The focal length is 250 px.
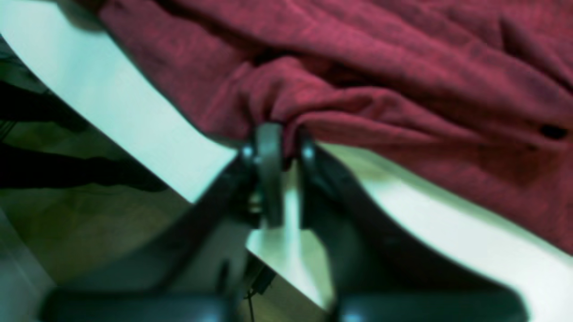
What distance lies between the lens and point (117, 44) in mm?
148

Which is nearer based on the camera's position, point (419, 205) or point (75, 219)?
point (419, 205)

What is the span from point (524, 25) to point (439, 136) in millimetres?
61

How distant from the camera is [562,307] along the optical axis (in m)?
0.106

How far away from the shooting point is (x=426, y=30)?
108 millimetres

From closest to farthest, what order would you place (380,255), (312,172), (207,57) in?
1. (380,255)
2. (312,172)
3. (207,57)

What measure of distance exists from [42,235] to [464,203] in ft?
5.251

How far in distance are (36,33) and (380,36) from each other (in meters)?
0.214

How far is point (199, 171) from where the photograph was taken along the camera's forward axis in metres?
0.138

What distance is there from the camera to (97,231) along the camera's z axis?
1.054 metres

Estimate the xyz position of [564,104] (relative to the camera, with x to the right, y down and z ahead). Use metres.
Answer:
(0.111, -0.023, 0.096)

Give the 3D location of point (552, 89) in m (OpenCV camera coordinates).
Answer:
(0.106, -0.029, 0.096)

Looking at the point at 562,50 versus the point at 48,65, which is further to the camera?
the point at 48,65

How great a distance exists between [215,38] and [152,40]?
3.9 cm

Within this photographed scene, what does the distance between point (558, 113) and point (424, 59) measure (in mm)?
56

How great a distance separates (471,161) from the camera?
0.364 ft

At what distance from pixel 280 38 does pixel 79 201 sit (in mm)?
1348

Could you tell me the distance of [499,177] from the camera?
110 mm

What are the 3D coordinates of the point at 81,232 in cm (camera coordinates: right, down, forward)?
(-90.7, 31.5, 107.0)

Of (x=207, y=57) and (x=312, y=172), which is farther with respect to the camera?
(x=207, y=57)

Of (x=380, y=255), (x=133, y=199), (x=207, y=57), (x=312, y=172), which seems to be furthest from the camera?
(x=133, y=199)

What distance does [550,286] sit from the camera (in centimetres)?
10.7

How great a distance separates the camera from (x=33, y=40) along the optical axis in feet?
0.518
